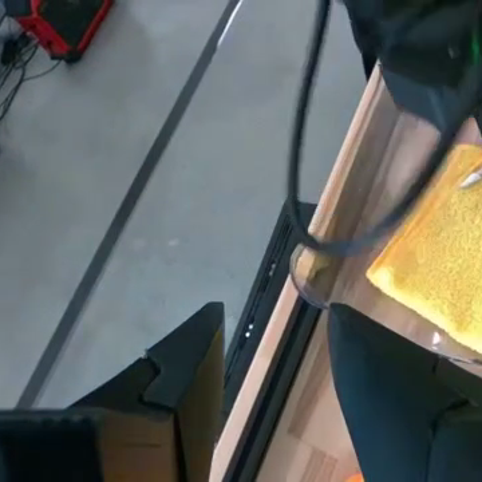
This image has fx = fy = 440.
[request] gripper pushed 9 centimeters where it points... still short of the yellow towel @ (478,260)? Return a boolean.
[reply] True
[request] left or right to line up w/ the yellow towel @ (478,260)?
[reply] Right
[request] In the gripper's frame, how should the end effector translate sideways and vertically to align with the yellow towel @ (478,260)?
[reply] 17.3 centimeters to the right, then 6.7 centimeters down
